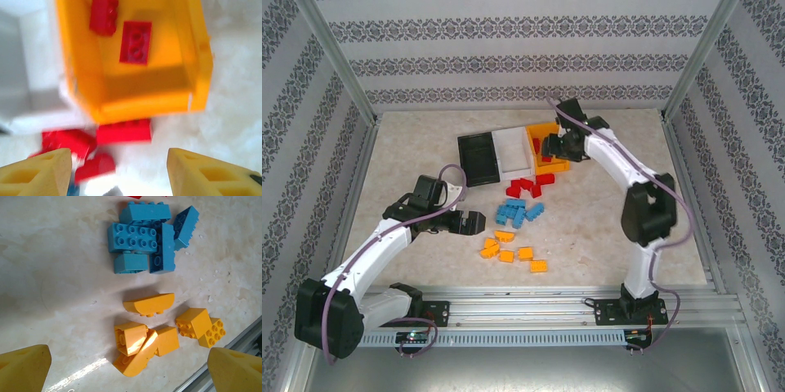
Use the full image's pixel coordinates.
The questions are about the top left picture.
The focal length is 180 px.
[request] Estimate the straight-line distance from the gripper tips to the white bin at (5, 70).
[reply] About 8.3 in.
[request] Where is the orange-yellow bin at (190, 48) left-right relative to the gripper fingers, and how far?
[reply] Right 2.5 in.
[request] In the tool frame, what's the up/down move from the current aim to the orange-yellow bin at (190, 48)?
[reply] Up 1.5 in.
